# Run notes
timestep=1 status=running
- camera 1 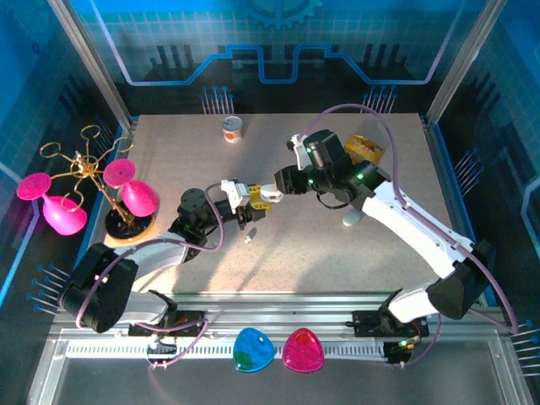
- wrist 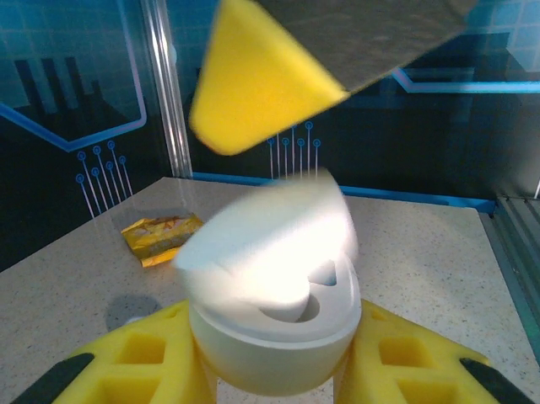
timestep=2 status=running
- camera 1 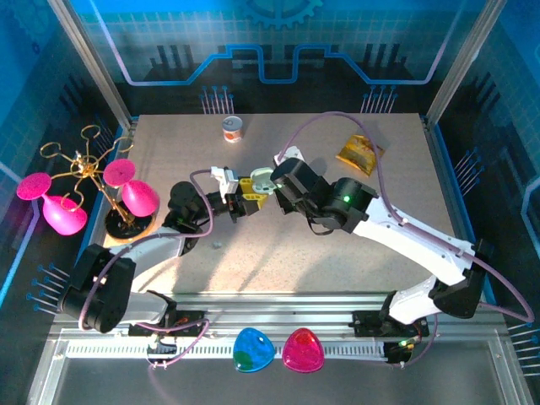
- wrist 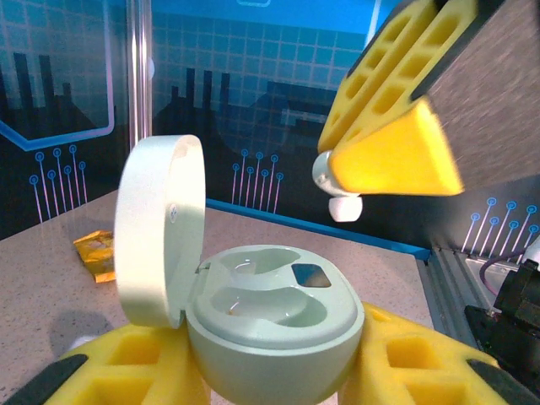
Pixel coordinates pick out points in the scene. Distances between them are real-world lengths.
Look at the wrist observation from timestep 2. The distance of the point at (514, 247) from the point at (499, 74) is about 0.753 m.
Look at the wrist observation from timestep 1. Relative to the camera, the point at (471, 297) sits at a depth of 0.400 m.
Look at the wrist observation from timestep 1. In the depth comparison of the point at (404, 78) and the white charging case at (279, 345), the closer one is the white charging case at (279, 345).
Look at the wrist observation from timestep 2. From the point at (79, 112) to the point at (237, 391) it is 0.730 m.
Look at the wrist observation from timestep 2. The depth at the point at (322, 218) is 0.773 m.
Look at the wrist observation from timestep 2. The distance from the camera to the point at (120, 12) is 0.690 m.
